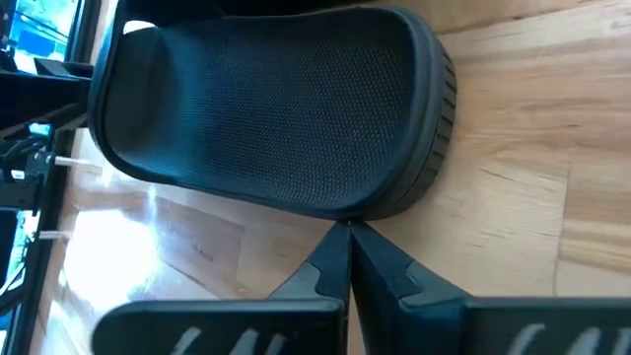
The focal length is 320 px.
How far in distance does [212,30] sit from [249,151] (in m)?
0.077

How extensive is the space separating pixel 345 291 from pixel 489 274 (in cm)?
5.6

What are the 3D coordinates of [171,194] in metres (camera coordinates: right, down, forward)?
(-0.112, 0.012, 0.237)

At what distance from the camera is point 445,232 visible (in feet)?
0.342

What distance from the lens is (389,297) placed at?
6.2 cm

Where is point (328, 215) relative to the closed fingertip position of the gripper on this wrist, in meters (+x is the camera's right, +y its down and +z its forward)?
(-0.008, -0.005, 0.005)

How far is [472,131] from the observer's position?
0.339ft

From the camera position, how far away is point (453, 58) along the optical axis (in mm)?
111

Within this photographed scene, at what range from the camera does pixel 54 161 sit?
454 mm

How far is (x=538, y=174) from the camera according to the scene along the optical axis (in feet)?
0.295

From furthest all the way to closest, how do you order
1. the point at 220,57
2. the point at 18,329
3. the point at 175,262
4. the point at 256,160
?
the point at 18,329 → the point at 175,262 → the point at 220,57 → the point at 256,160

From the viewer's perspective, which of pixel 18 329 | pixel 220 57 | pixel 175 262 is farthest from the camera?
pixel 18 329

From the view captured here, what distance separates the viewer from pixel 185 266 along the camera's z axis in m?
0.208

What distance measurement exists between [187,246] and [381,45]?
172 millimetres

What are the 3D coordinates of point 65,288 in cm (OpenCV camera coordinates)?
(-31.2, 13.4, 38.6)

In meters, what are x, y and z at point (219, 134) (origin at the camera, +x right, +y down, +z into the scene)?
(-0.049, -0.021, 0.154)

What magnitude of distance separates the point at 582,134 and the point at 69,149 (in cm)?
58.7

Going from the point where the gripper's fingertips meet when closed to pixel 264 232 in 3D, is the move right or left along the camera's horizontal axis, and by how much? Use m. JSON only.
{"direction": "left", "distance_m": 0.039}

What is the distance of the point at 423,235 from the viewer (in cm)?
10.9

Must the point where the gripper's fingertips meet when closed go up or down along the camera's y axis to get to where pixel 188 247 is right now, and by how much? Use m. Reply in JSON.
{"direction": "down", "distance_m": 0.026}

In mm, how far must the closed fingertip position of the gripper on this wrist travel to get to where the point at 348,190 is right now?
14

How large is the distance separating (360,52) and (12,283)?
1.927 ft

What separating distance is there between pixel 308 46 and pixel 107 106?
13.7 centimetres

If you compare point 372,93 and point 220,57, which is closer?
point 372,93

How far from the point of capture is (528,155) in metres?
0.092

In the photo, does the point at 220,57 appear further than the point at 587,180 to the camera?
Yes

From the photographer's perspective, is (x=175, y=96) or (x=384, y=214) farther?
(x=175, y=96)
